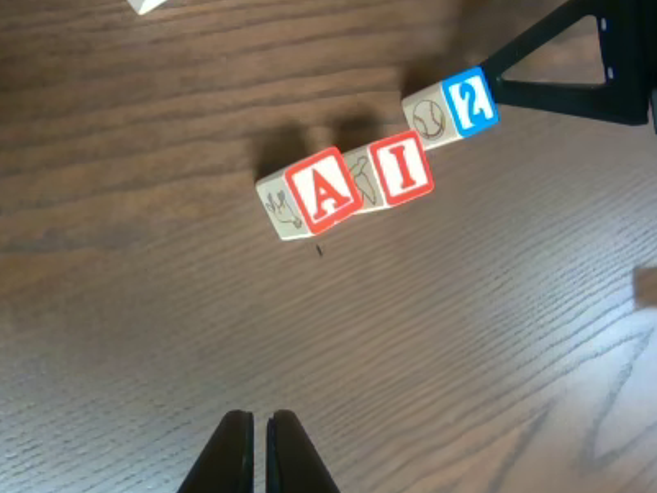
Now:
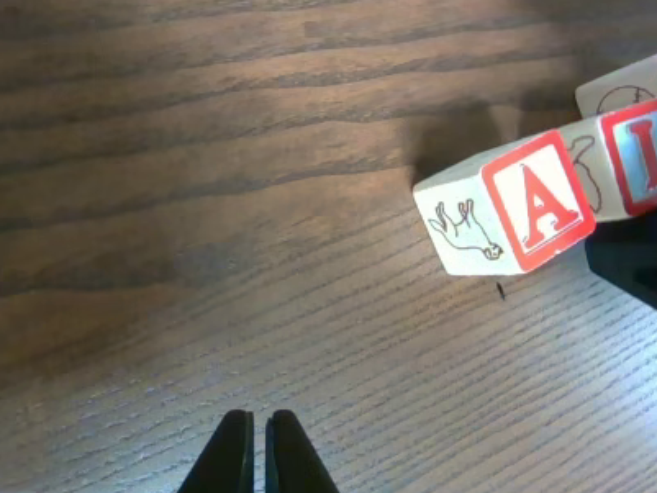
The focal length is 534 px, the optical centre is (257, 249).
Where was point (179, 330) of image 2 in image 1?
[100, 277]
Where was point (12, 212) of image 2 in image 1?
out of view
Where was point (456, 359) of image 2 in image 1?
[288, 295]
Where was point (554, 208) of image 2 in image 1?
[334, 195]
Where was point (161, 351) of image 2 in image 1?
[88, 290]
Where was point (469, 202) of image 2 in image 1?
[282, 192]
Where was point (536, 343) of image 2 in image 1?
[345, 285]
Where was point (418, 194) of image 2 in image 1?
[259, 187]
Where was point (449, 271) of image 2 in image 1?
[281, 237]
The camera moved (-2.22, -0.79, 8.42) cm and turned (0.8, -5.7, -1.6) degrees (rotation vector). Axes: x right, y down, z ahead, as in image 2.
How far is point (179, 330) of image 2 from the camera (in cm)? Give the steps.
Same point in image 1: (100, 277)
Lens distortion: small
Corrected for the turn = (100, 277) rotated by (-0.8, 5.7, 1.6) degrees = (155, 280)
Disparity in y = 280 − 330 = -50 px
Pixels from centre = 280 − 249 = 31 px
Depth = (focal length × move down − pixels from centre × move ahead) ÷ disparity = (534 × (-0.79) − 31 × 8.42) ÷ (-50) = (-421.86 − 261.02) ÷ (-50) = -682.88 ÷ (-50) = 13.7 cm
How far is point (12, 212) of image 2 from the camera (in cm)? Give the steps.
Same point in image 1: out of view, so can't triangulate
Depth ≈ 12.6 cm
